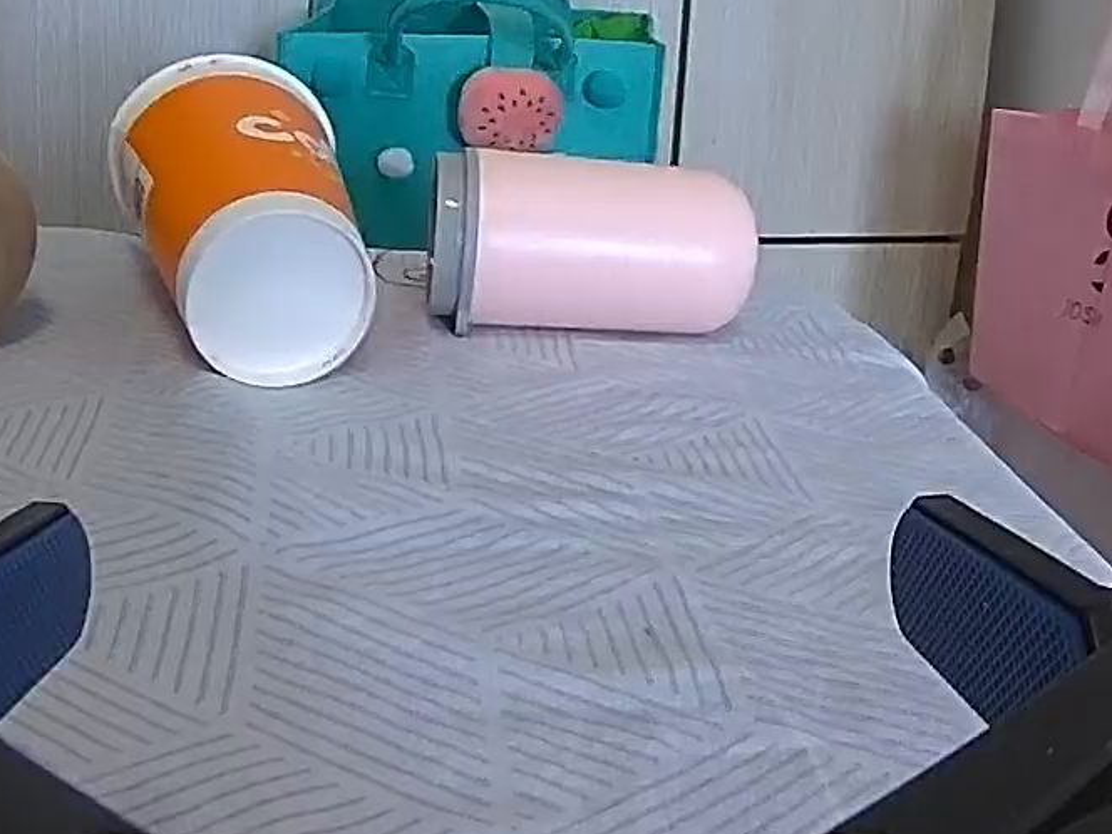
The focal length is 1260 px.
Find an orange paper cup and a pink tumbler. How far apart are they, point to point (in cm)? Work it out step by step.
Orange paper cup: at (223, 169), depth ~ 38.8 cm
Pink tumbler: at (576, 245), depth ~ 42.5 cm
Offset in the image plane ~ 11.6 cm
Depth offset = 42.5 - 38.8 = 3.7 cm
Distance = sqrt(offset in the image plane**2 + depth offset**2) = sqrt(11.6**2 + 3.7**2) = 12.2 cm
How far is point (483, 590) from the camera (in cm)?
27.7
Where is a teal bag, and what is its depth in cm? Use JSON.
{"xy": [419, 71], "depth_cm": 92.4}
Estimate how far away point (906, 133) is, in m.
1.232
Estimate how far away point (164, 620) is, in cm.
25.2
